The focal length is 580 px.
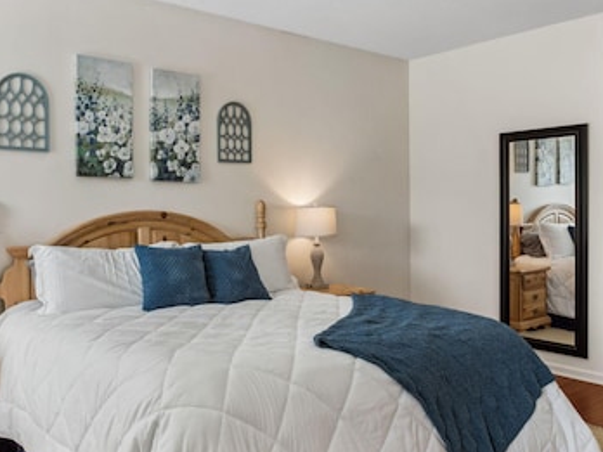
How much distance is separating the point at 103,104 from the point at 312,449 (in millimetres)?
2565

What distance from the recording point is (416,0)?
3960 mm

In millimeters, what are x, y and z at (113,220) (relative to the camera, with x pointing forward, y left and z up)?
(3547, 1176, 33)

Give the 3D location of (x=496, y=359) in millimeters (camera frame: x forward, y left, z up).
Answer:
(2547, -798, -550)

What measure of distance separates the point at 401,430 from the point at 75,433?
1162 mm

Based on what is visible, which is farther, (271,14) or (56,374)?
(271,14)

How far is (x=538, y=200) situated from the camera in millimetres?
4750

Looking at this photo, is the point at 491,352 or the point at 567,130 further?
the point at 567,130

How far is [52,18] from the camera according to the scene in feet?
10.9

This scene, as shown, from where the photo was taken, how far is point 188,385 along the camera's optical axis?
1784 millimetres

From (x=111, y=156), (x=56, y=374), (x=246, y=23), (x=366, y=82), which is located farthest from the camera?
(x=366, y=82)

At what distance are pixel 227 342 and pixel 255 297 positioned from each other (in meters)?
1.09

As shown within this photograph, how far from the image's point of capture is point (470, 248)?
5201mm

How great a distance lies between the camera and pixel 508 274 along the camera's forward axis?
4921mm

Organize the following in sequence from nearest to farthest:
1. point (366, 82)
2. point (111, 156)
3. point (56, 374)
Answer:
point (56, 374) < point (111, 156) < point (366, 82)

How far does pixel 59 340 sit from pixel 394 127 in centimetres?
385

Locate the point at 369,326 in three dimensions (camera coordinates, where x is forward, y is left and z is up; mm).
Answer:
(2572, -284, -428)

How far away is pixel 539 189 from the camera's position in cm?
474

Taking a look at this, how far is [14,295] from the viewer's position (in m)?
3.10

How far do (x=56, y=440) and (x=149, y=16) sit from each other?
269 centimetres

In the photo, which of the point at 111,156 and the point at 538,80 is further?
the point at 538,80

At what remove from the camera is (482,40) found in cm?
497

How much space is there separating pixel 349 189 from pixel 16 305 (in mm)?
2922
